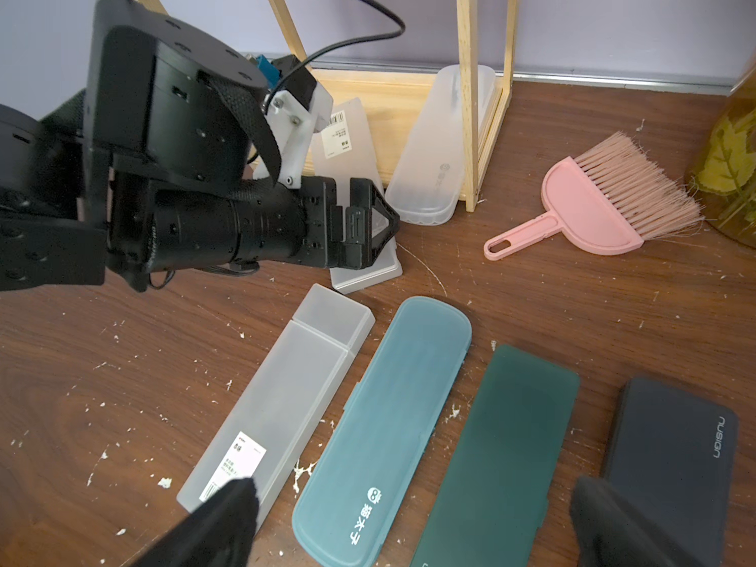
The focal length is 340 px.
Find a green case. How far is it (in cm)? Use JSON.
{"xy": [488, 514], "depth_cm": 24.6}
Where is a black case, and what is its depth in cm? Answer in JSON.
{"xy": [667, 467], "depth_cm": 23.6}
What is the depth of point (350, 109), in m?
0.44
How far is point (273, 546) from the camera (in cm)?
28.4
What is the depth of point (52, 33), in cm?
54.1
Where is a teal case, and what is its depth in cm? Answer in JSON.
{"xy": [349, 501], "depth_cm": 27.1}
